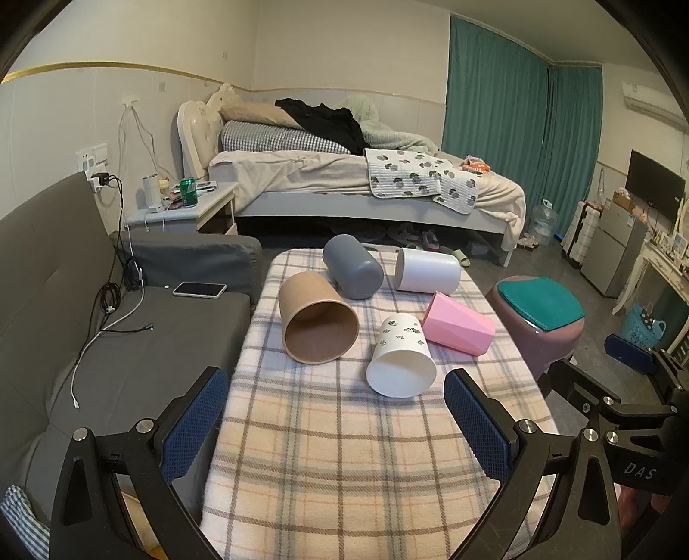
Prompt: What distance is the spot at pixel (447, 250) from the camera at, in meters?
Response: 1.681 m

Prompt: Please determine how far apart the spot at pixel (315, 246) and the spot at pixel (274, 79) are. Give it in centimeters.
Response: 200.7 cm

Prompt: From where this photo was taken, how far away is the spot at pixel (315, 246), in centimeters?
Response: 165.5 cm

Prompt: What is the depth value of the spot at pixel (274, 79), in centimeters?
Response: 201.7 cm

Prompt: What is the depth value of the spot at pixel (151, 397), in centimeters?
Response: 43.1 cm

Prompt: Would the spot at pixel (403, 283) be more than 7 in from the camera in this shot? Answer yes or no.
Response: Yes

